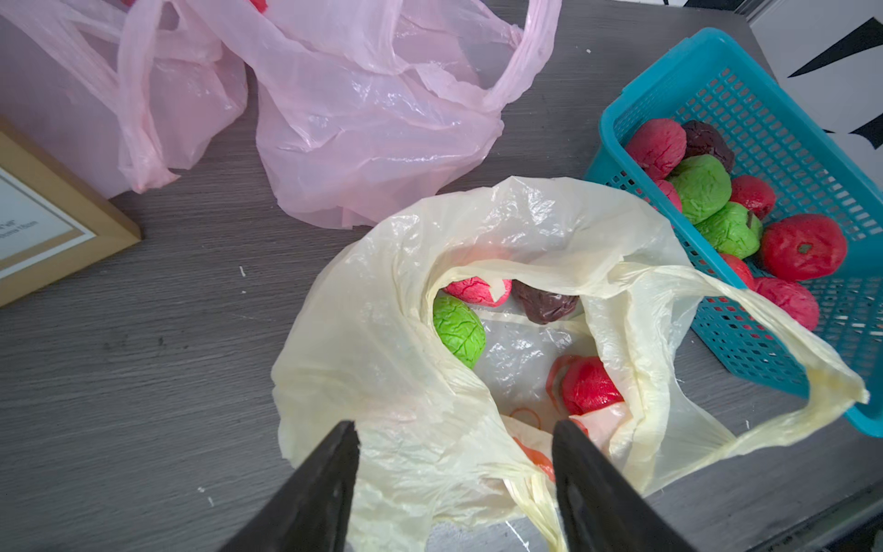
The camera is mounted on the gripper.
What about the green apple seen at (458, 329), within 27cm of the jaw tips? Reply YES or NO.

YES

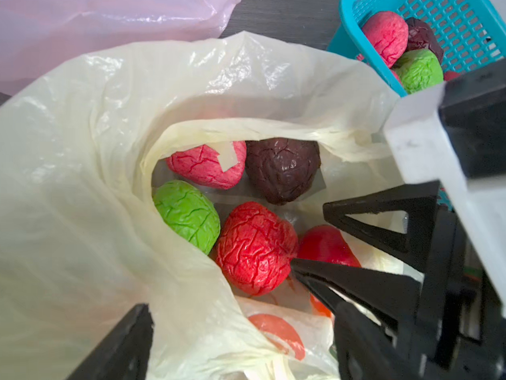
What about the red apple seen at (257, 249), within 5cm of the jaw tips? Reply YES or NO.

NO

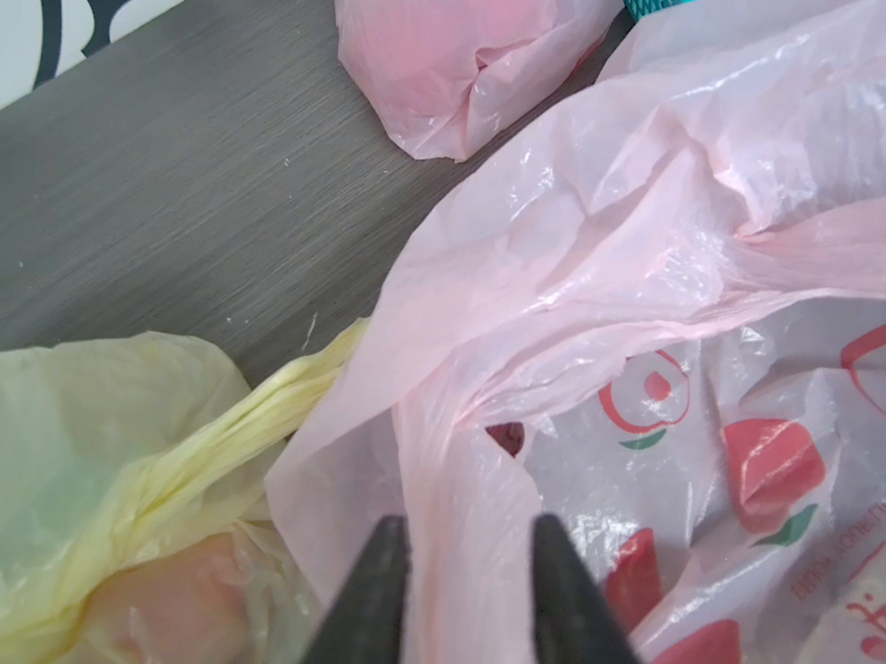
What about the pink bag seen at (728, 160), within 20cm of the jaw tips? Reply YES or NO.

YES

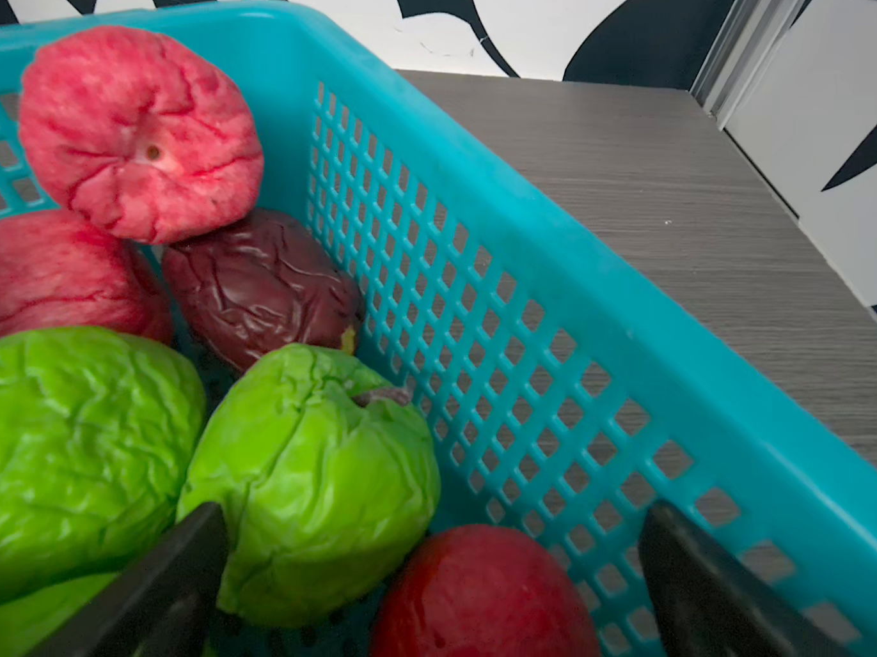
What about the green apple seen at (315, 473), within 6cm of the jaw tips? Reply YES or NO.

YES

